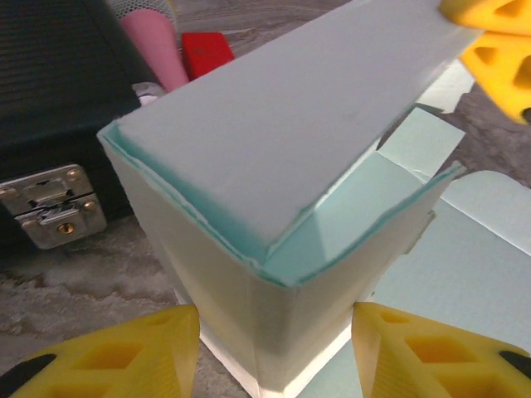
Query: From the camera's view, to sweep the metal latch near (54,211) away from the gripper, do you sweep to the left?
Result: yes
Query: Swiping the metal latch near (54,211) away from the gripper: left or right, from the camera's view?
Result: left
